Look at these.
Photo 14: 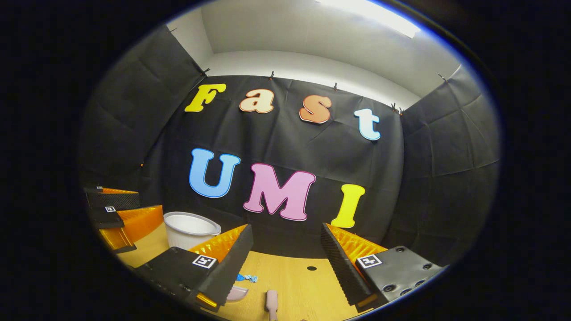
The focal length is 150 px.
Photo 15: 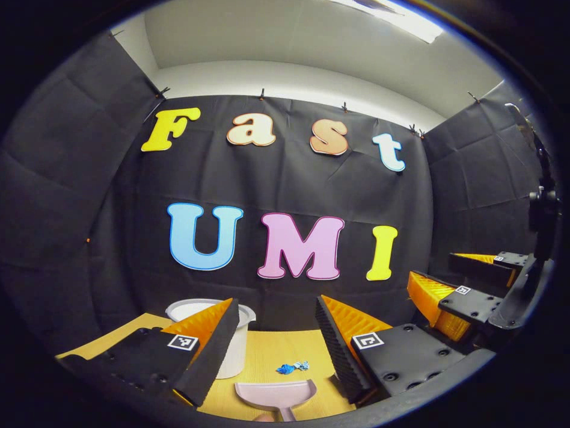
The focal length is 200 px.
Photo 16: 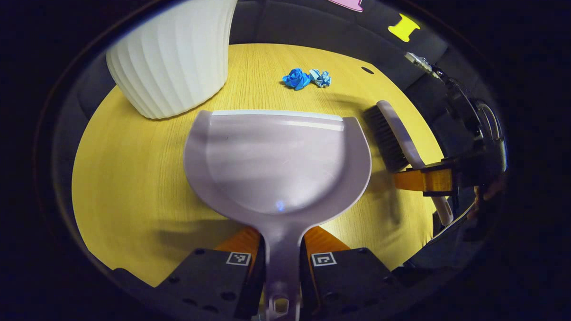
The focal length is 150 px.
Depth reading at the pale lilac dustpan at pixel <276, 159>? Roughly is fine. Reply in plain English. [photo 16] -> That's 169 millimetres.
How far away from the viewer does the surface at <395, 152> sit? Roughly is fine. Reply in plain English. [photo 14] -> It's roughly 838 millimetres from the lens.
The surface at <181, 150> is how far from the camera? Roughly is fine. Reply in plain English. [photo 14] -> It's 703 millimetres away.
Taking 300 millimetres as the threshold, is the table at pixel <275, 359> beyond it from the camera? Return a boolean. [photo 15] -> true
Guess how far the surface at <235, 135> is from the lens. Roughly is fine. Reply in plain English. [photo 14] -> Its depth is about 773 millimetres.
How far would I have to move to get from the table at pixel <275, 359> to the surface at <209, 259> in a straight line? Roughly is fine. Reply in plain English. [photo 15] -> Straight line: 480 millimetres.
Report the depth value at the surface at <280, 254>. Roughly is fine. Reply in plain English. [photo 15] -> Looks like 649 millimetres.
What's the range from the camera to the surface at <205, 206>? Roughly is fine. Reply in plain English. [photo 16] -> Roughly 145 millimetres.
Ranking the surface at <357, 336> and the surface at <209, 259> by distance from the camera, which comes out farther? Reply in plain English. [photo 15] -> The surface at <209, 259>, I'd say.
